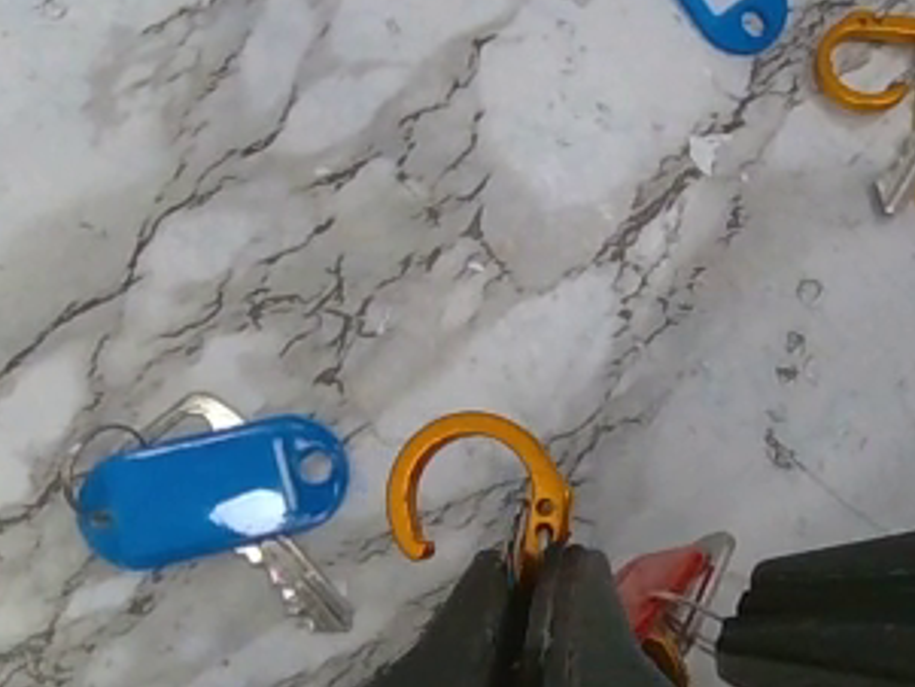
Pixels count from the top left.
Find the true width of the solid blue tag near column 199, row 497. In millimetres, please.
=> It measures about 22 mm.
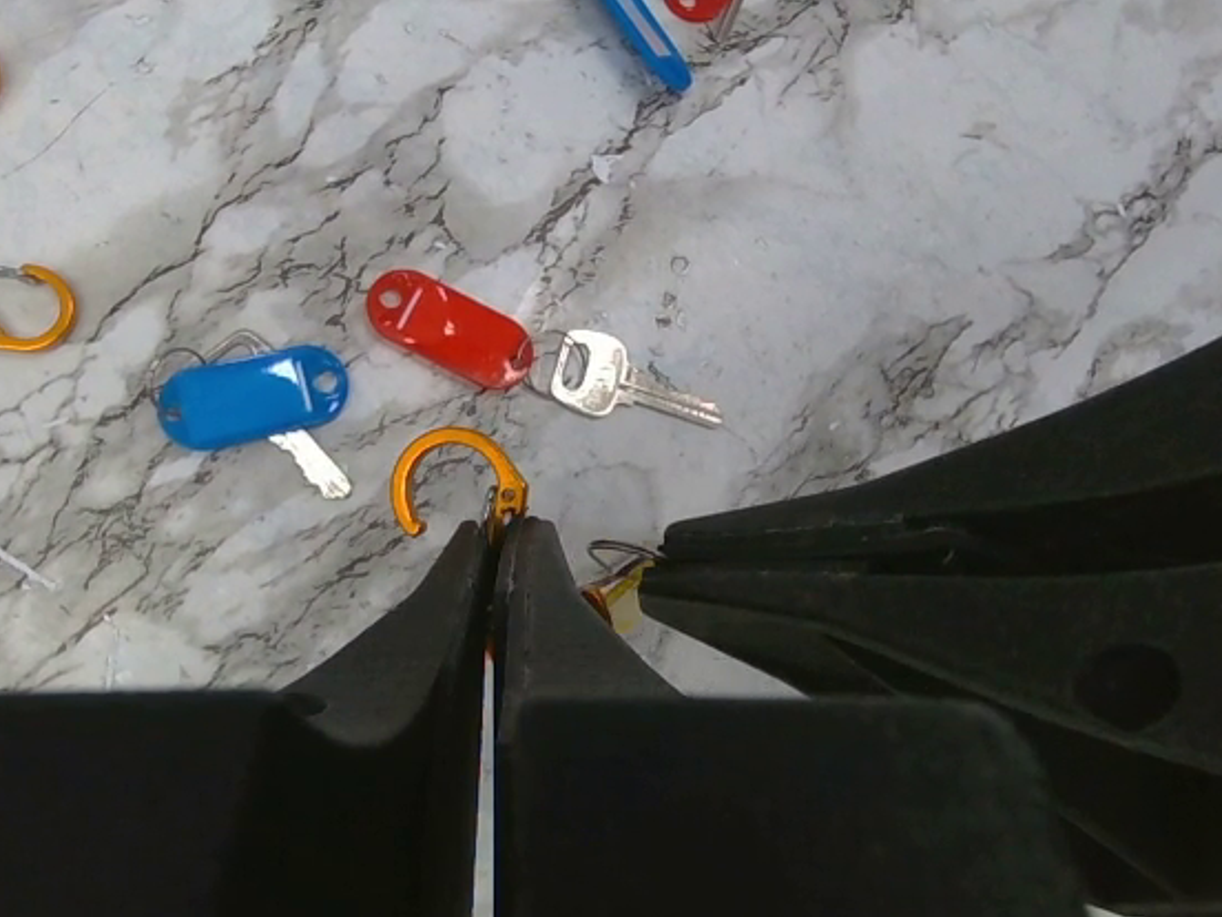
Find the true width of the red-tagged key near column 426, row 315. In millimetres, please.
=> It measures about 22 mm.
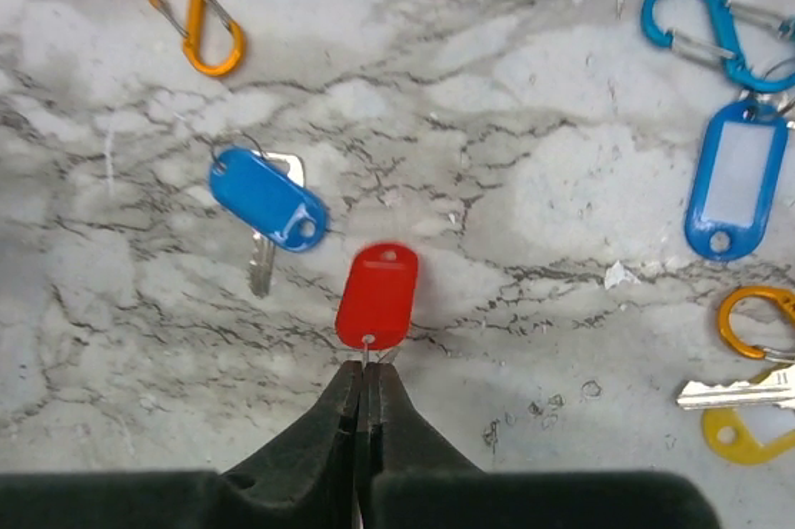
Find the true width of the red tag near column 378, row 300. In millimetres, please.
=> It measures about 20 mm.
